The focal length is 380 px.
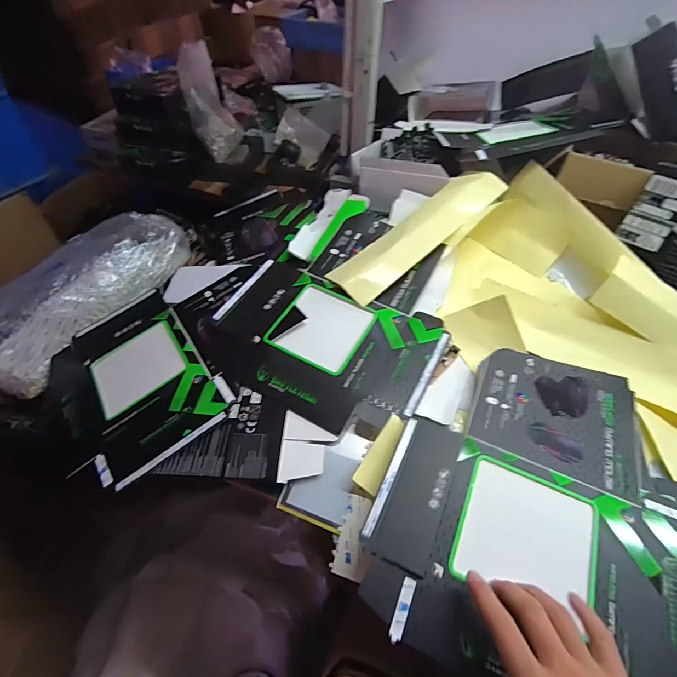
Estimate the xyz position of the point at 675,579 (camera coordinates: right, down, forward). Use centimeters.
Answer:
(31.0, 22.2, 35.1)

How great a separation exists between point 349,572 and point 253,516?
24.79 inches

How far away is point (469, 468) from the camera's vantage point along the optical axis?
0.41 m

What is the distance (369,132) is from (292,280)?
1.504ft

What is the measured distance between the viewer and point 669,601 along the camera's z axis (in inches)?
13.34

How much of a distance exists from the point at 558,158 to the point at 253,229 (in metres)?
0.56

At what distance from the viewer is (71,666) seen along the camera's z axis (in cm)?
84.8

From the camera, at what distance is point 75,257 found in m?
0.65

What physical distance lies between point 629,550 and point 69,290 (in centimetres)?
80.9

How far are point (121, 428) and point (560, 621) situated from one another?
50.9 centimetres

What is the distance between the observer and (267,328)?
552 mm

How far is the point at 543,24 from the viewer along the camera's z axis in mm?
788

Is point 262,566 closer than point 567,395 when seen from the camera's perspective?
No

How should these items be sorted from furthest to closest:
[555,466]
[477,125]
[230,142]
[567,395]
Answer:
[230,142], [477,125], [567,395], [555,466]

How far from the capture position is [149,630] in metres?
0.76

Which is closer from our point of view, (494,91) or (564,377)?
(564,377)

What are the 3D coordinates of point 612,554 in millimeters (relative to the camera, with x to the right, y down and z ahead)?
(260, 205, 361)

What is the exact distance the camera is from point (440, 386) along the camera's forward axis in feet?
1.68

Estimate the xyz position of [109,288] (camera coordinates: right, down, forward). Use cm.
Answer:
(-39.1, -8.6, 64.9)

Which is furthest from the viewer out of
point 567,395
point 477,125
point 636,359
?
point 477,125

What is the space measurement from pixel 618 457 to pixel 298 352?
0.40 m

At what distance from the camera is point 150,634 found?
29.83 inches

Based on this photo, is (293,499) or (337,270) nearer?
(293,499)
